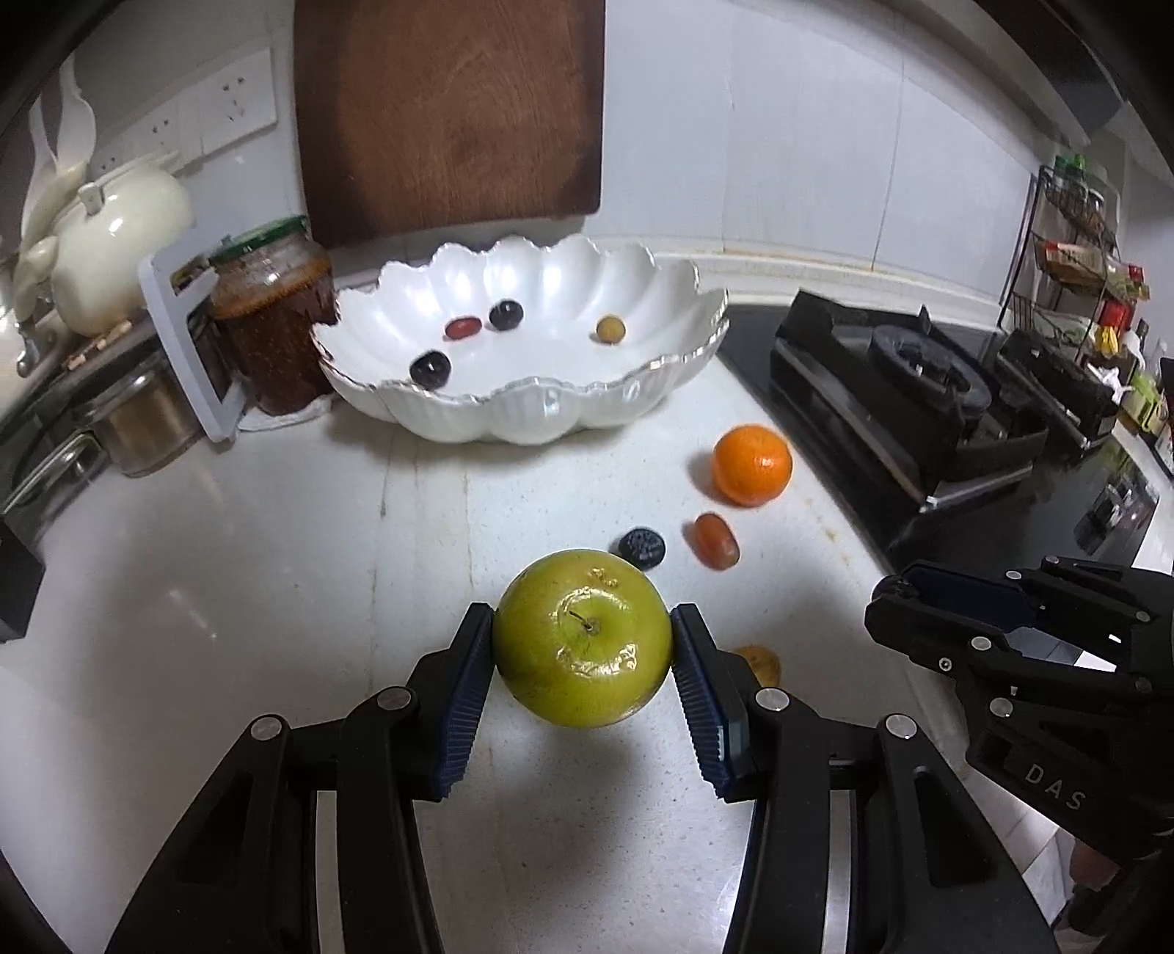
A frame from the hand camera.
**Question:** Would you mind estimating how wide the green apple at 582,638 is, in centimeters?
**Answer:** 4.4 centimeters

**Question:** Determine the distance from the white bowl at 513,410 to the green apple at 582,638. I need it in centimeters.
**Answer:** 12.9 centimeters

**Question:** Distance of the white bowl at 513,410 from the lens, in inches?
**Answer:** 8.0 inches

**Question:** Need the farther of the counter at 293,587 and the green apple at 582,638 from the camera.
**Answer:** The counter

